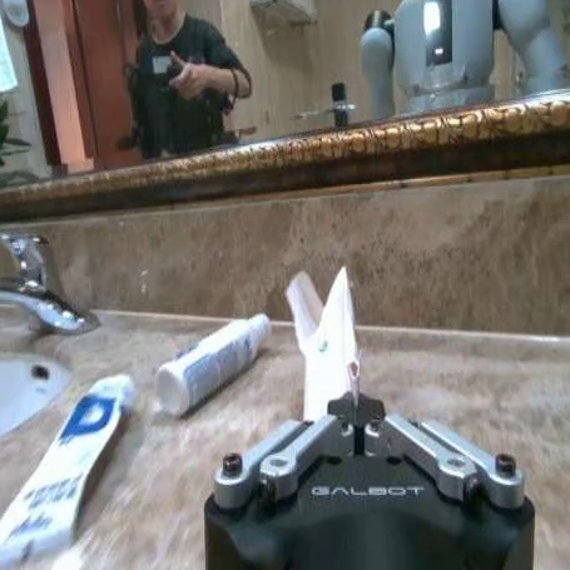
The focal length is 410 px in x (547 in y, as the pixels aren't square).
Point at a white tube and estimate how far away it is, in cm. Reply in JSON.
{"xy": [192, 376], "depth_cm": 36.7}
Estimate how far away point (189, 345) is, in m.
0.524
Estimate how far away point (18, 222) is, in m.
0.773
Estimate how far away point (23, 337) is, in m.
0.647
